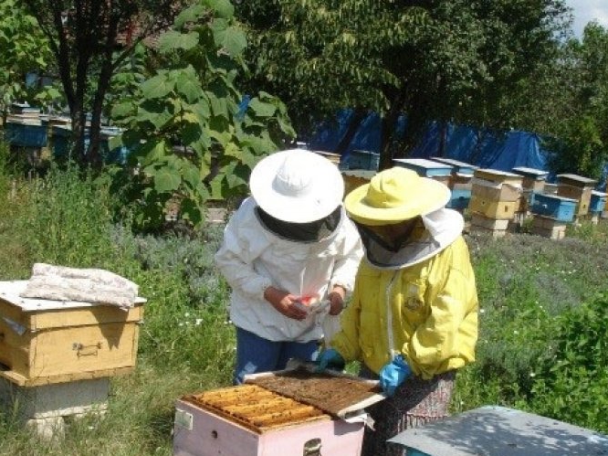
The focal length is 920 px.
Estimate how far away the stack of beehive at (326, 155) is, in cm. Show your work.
Endpoints: (313, 151), (339, 166)
Real size ≈ 37.5 cm
Size in the image = sqrt((339 - 313)^2 + (166 - 151)^2) = 30 px
Depth = focal length * real size / size in the image = 920 * 37.5 / 30 = 1150.0 cm
